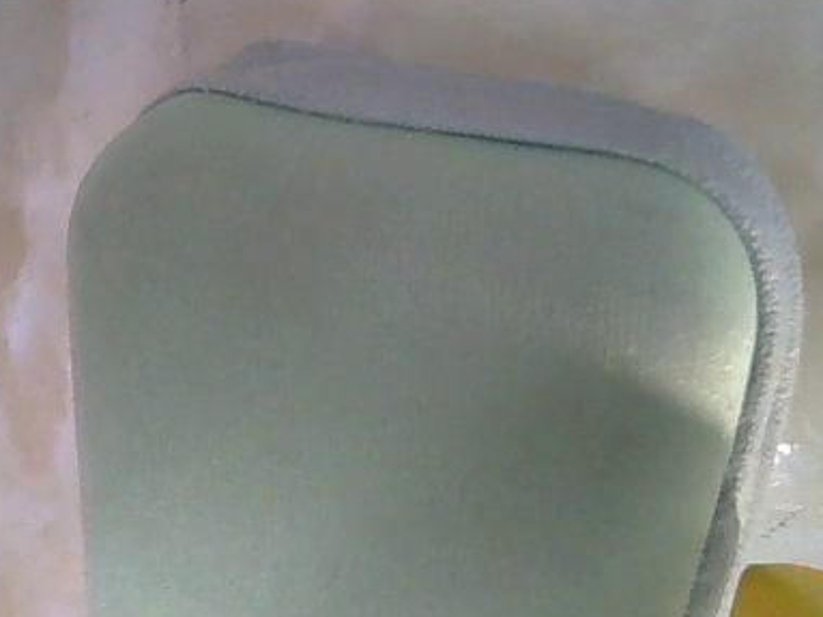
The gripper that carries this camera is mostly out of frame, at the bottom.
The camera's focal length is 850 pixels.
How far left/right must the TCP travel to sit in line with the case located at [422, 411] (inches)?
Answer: 0.5 inches right
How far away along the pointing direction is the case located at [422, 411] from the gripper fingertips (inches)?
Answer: 0.5 inches
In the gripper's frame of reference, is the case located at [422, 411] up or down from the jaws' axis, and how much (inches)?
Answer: 0.7 inches up
